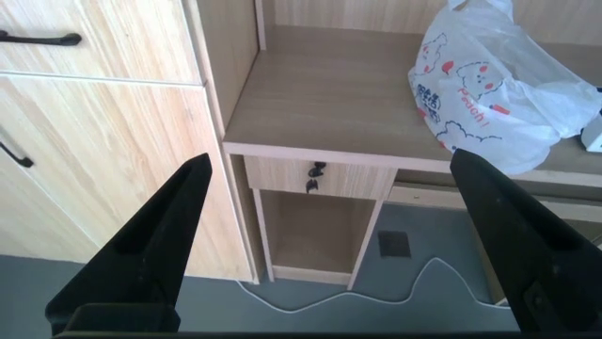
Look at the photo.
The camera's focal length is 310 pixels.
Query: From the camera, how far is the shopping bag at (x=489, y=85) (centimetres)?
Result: 44.2 centimetres
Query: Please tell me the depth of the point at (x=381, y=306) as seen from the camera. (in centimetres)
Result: 102.0 centimetres
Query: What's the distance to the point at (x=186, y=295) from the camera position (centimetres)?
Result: 104.7 centimetres
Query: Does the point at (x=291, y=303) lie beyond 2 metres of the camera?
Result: no
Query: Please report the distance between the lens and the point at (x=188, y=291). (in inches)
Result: 41.6 inches
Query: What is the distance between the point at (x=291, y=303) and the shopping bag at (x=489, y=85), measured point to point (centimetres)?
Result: 85.8 centimetres
